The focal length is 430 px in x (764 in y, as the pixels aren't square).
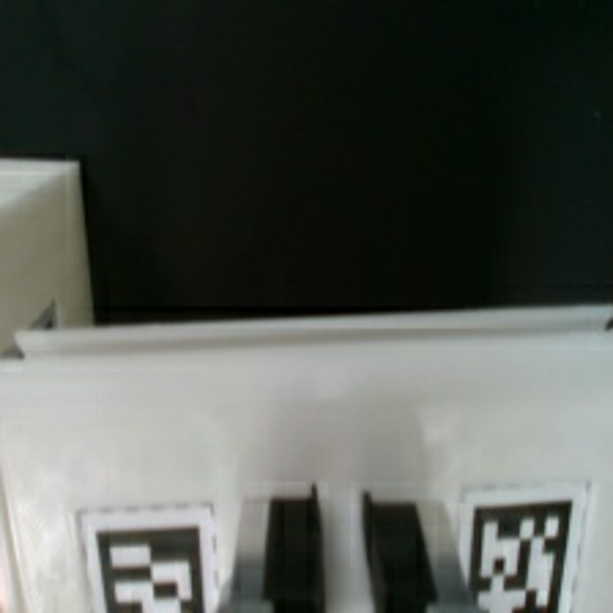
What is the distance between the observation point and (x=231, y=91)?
0.404 feet

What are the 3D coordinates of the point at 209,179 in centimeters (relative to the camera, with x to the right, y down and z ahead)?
(-3.0, -2.0, 12.8)

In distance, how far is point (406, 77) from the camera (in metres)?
0.12

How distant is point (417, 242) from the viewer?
12.9 centimetres

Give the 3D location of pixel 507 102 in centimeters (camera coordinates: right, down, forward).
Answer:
(5.5, -3.1, 12.2)

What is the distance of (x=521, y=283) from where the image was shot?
0.13 meters

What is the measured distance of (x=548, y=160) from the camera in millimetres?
124

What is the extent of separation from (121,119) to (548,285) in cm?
12.9

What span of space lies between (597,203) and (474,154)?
0.122 ft

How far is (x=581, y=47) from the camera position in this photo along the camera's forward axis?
11.9cm

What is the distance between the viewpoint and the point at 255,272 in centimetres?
13.2

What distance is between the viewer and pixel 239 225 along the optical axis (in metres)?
0.13

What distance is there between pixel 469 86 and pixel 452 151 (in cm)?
1.1

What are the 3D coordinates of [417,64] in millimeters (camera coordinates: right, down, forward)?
(30, -37, 121)

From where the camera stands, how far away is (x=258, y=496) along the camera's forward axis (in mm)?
112

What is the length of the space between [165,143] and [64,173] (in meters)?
0.03

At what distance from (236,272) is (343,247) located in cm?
3.3

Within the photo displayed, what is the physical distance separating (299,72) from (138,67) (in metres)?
0.05
